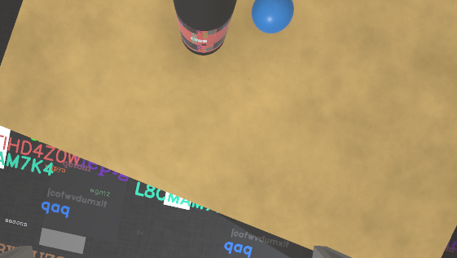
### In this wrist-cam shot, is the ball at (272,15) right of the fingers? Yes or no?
Yes.

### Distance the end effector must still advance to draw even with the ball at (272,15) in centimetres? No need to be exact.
24 cm.

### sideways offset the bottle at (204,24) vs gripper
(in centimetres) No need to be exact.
Right by 1 cm.

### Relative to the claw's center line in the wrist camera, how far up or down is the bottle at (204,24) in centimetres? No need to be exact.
Up by 9 cm.

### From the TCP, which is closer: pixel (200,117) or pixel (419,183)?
Pixel (200,117).

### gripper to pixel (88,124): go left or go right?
Left.

